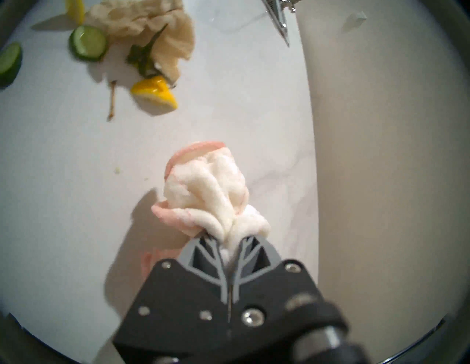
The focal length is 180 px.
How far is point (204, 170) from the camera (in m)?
0.104
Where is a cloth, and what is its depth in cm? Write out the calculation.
Pixel: (206, 194)
Edges: (177, 228), (244, 177)
Size in pixels = sqrt((244 - 177)**2 + (228 - 177)**2) = 84 px
Actual size ~ 5.0 cm
Distance from the camera = focal length * actual size / size in pixels = 180 * 5.0 / 84 = 10.7 cm
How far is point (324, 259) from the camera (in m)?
0.749
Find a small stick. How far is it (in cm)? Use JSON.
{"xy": [113, 82], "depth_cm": 11.2}
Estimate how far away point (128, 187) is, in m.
0.118
